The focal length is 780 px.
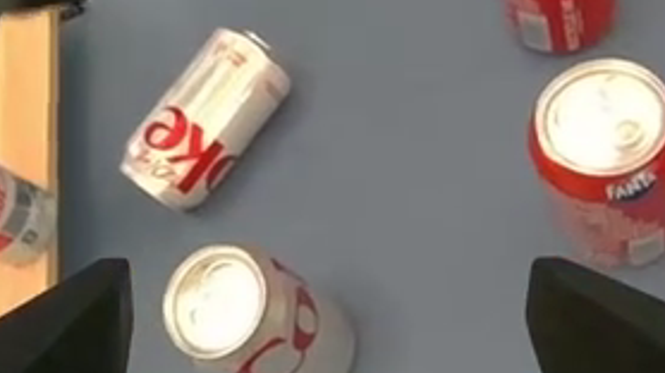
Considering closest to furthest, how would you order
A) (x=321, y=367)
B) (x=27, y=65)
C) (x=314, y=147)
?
1. (x=321, y=367)
2. (x=314, y=147)
3. (x=27, y=65)

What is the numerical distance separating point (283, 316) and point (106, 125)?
287mm

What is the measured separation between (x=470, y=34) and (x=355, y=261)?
16.5cm

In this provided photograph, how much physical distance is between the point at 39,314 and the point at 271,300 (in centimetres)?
27.3

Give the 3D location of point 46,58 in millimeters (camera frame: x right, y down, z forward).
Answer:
(-223, -100, 581)

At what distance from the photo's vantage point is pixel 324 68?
1.753 ft

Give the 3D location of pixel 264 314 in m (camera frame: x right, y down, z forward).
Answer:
(-0.032, 0.057, 0.350)

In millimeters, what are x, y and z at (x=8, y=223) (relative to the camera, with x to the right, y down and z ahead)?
(-210, 24, 482)

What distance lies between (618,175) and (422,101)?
7.49 inches

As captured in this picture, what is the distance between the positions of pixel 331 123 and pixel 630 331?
435mm

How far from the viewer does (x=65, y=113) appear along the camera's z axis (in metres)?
0.60

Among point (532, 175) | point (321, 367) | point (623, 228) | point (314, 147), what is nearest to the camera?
point (623, 228)

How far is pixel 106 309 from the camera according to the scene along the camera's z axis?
0.295ft

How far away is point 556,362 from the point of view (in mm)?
101

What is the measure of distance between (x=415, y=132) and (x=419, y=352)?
0.448 ft

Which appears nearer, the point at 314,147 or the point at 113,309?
the point at 113,309

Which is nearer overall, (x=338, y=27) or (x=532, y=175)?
(x=532, y=175)

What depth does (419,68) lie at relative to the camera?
1.671 feet

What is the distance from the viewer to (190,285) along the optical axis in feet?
1.19

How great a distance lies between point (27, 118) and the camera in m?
0.56

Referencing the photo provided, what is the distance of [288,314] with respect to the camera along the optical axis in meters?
0.37

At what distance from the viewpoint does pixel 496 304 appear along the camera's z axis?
0.43 metres

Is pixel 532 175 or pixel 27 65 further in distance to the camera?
pixel 27 65
